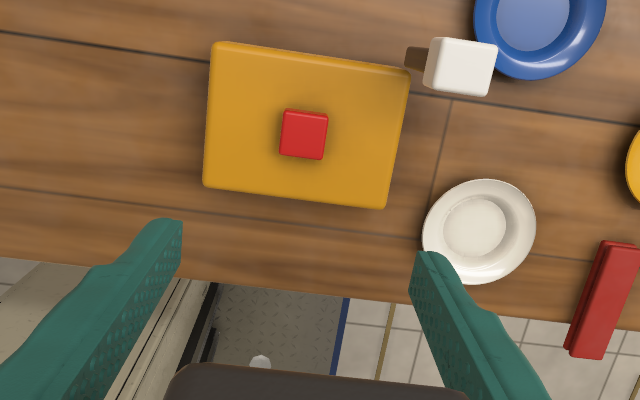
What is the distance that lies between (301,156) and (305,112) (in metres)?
0.035

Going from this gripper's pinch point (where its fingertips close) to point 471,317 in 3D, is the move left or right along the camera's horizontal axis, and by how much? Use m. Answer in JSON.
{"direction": "right", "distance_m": 0.048}

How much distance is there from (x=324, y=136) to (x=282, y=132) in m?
0.033

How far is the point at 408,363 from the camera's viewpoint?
4.648ft

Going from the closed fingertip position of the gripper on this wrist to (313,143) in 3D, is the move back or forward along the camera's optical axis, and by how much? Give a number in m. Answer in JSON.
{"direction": "forward", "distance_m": 0.206}

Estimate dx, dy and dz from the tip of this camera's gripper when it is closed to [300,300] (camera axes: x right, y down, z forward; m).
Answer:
(-0.040, 0.224, 0.989)

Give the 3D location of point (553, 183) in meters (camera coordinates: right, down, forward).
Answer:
(0.226, -0.016, 0.460)

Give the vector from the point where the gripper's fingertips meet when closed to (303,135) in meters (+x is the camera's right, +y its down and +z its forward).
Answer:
(-0.005, -0.070, 0.204)

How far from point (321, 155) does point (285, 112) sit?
44 millimetres

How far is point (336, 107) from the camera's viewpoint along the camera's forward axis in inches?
15.05

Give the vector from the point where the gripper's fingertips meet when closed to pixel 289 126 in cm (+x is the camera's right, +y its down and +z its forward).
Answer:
(-1.6, -7.7, 20.2)

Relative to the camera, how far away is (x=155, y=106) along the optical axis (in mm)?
428

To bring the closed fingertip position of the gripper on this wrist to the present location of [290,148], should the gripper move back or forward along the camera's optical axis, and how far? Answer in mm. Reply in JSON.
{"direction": "forward", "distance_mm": 207}

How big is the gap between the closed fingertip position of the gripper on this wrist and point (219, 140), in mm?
244

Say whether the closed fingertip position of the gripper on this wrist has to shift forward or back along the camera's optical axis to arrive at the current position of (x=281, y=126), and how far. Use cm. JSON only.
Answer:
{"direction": "forward", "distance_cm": 20.4}

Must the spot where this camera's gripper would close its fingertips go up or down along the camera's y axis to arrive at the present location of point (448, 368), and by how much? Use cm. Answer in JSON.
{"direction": "down", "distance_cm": 2.4}

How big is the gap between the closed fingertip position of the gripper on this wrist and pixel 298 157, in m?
0.234

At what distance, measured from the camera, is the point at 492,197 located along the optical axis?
0.450 meters

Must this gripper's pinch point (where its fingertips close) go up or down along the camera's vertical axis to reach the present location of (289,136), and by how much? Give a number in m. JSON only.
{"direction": "up", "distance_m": 0.070}

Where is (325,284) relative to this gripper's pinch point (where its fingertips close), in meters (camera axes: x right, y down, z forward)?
(0.013, 0.067, 0.323)
